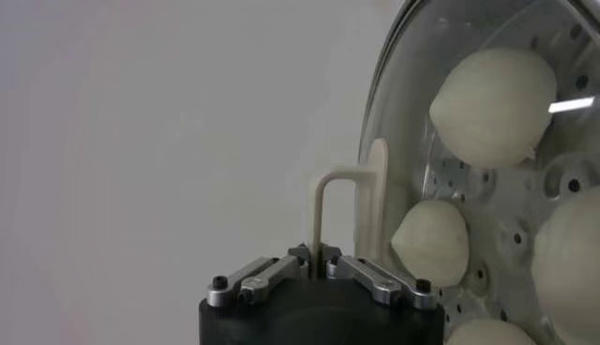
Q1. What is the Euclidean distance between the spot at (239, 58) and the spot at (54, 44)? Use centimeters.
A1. roughly 28.0 centimeters

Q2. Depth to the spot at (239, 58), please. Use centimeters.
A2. It's about 49.4 centimeters away.

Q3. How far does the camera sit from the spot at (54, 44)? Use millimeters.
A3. Estimated at 468 millimeters.

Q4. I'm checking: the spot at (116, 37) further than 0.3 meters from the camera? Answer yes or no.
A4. Yes

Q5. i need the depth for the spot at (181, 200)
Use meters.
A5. Approximately 0.500 meters.

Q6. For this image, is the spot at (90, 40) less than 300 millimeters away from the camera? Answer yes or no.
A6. No

